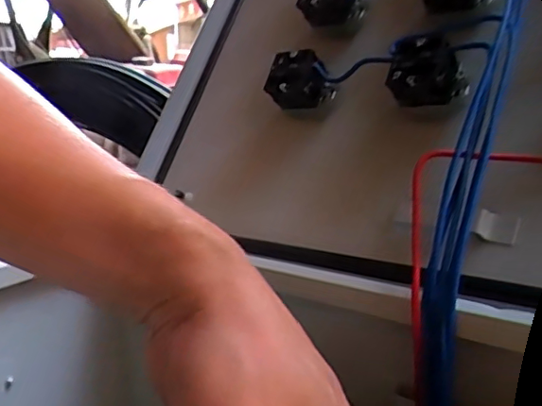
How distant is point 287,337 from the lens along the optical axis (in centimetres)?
20.4

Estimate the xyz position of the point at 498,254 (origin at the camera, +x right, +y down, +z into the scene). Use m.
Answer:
(0.114, 0.026, 0.279)

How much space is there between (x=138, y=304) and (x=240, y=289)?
43 millimetres

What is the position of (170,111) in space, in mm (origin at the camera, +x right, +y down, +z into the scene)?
(-108, -98, 596)

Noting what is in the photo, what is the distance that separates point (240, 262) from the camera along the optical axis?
217 millimetres

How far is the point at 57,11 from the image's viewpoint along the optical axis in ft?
5.863

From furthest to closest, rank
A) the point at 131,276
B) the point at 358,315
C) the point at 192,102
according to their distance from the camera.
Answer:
the point at 192,102
the point at 358,315
the point at 131,276

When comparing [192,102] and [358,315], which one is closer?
[358,315]

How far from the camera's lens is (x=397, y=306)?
0.894 ft

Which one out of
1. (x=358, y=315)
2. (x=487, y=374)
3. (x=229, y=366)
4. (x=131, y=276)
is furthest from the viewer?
(x=358, y=315)

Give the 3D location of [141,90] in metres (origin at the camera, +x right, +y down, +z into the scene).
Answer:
(-0.147, -0.129, 0.630)

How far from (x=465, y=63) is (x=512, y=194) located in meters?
0.079

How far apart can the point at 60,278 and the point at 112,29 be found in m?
1.635

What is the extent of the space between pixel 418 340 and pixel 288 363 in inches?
3.92

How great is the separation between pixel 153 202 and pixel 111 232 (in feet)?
0.065

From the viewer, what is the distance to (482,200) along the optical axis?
0.282 metres

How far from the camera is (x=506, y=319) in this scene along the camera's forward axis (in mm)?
243

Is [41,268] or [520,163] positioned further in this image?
[520,163]

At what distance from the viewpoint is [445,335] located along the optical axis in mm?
258

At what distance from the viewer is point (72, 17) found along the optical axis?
1.778m

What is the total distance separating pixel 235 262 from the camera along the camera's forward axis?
0.215 meters

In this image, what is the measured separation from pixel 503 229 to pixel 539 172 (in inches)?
1.31

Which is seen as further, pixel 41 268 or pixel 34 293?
pixel 34 293
